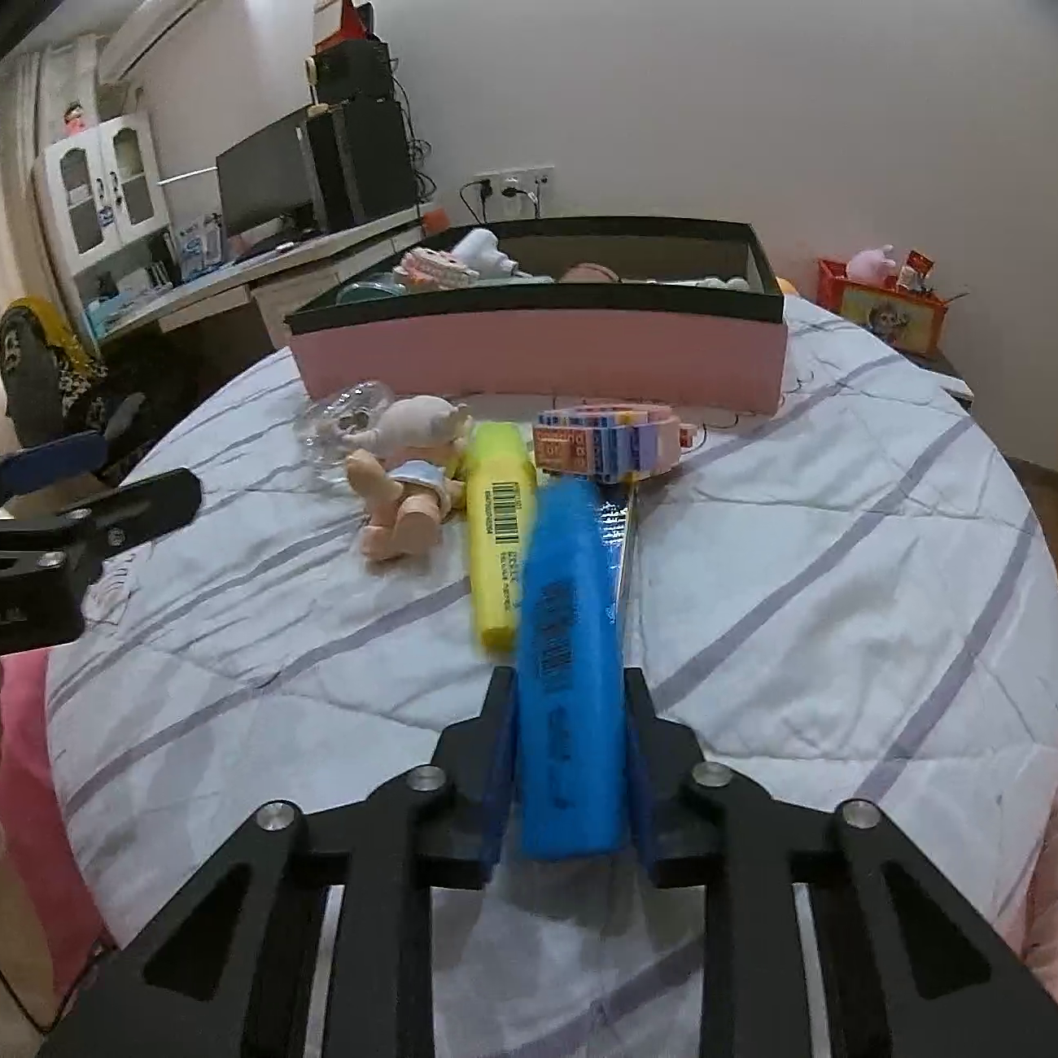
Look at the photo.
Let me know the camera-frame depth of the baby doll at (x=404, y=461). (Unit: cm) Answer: 18.2 cm
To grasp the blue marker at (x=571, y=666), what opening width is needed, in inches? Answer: 0.8 in
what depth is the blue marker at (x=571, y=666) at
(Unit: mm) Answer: 99 mm
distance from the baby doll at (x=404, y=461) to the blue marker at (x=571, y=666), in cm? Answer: 11.9 cm
